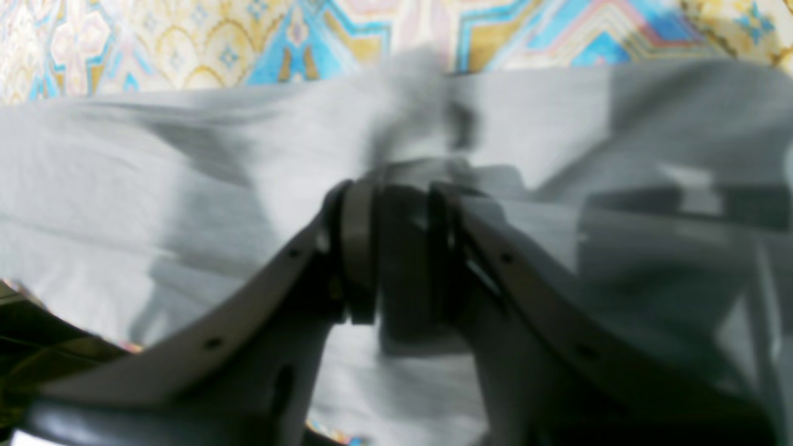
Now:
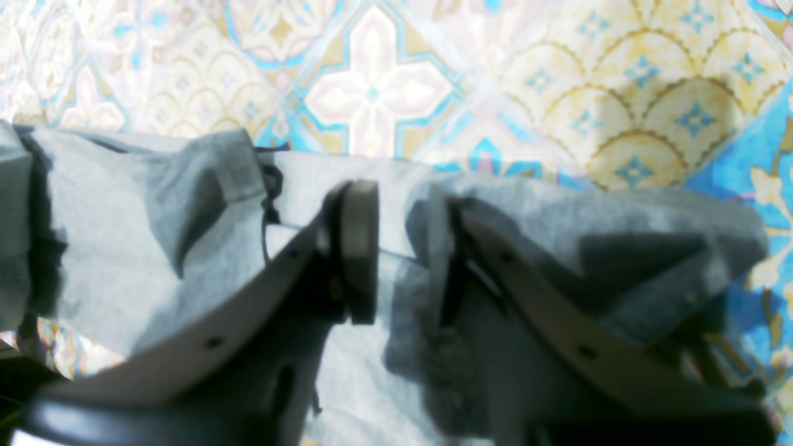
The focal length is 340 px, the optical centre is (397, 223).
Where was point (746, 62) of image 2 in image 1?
out of view
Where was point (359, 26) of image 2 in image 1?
out of view
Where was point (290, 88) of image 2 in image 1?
out of view
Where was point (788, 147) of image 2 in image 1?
out of view
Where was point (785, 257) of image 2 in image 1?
out of view
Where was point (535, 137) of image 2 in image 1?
[688, 32]
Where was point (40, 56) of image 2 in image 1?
out of view
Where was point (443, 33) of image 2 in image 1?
out of view
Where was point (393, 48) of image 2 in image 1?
out of view
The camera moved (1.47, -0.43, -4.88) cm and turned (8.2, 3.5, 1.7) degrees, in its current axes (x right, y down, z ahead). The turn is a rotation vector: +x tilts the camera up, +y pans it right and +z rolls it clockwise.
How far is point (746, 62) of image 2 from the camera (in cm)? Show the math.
Match in image 1: out of view, so can't triangulate
Depth by eye ~ 13.8 cm
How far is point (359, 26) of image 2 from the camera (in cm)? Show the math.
Match in image 1: out of view, so can't triangulate
Depth by eye ~ 19.3 cm
